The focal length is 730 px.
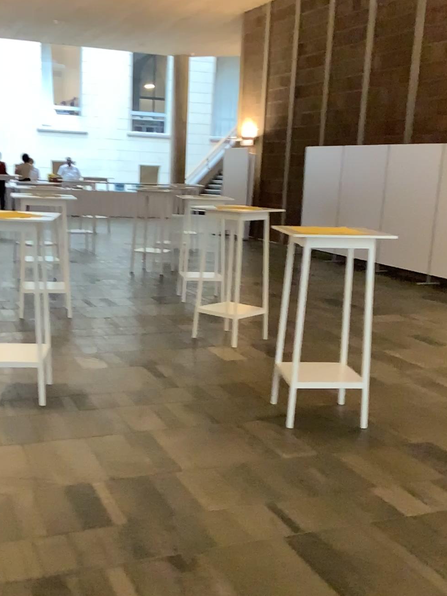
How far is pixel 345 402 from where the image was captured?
488 centimetres

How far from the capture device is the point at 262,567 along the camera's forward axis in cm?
282

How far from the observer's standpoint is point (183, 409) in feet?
15.1

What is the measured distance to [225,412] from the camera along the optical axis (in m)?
4.59

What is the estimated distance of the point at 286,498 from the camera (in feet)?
11.3

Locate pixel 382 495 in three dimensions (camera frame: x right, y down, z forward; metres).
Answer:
(0.78, 0.96, 3.56)

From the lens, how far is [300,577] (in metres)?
2.76

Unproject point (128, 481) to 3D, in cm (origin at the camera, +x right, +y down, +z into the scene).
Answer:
(-46, 90, 353)

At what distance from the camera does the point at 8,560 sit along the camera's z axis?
2769mm

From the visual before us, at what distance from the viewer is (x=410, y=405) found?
4.91 meters

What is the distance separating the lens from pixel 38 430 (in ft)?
13.6
